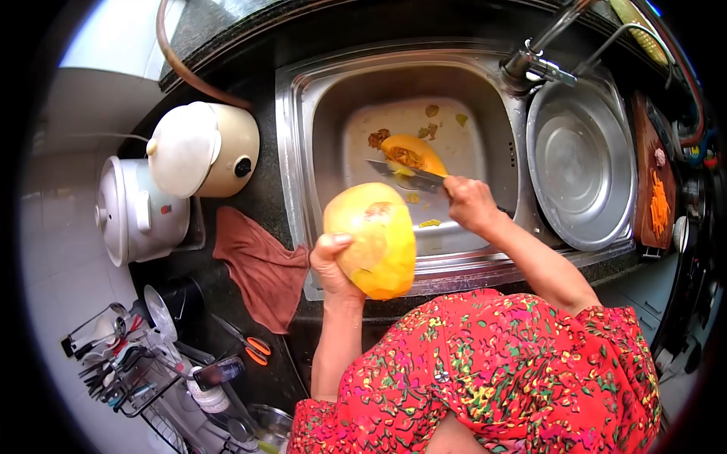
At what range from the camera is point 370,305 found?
389mm

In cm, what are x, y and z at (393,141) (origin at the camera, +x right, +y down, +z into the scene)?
(4.0, -18.4, 46.7)

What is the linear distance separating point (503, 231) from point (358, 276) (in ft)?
0.706

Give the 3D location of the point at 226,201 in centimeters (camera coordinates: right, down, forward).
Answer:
(-31.5, -5.9, 41.9)

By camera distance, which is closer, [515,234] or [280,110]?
[515,234]

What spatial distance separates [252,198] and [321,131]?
18.7 centimetres

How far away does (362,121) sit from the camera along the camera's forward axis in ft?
1.657

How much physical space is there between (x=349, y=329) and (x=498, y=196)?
423 mm

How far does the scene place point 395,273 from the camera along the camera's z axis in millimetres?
247

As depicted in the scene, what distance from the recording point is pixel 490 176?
0.474m

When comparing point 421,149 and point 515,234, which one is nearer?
point 515,234

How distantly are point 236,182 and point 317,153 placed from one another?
15.8 centimetres

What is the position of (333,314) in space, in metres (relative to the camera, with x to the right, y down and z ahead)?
(-0.051, 0.105, 0.270)

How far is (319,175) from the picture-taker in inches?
16.64

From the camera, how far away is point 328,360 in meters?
0.278

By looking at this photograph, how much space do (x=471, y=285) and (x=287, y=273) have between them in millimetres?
330

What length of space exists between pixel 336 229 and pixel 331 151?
0.296 metres

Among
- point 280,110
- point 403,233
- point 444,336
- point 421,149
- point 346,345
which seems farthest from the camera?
point 421,149

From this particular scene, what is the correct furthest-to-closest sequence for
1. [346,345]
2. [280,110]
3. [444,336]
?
1. [280,110]
2. [346,345]
3. [444,336]

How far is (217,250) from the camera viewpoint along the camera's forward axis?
16.18 inches

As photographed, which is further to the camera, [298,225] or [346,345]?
[298,225]

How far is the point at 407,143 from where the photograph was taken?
0.474 meters

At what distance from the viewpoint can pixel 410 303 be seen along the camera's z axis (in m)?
0.389
